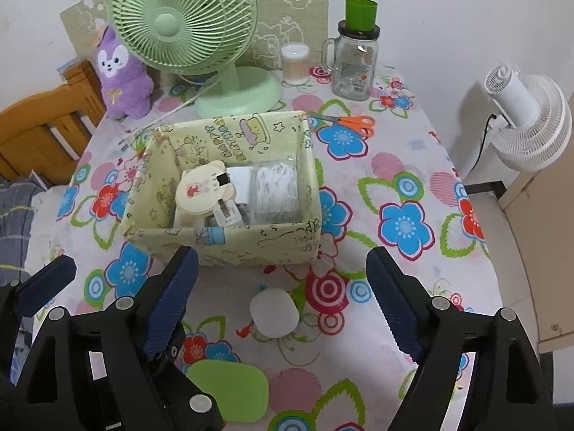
- What's the cotton-swab jar at x=294, y=62's width? Reply in plain English.
- Close to 52 mm.
- Work out which of the yellow cartoon-print box at x=242, y=243 and the green cup at x=355, y=62 is closer to the camera. Reply in plain English.
- Closer: the yellow cartoon-print box
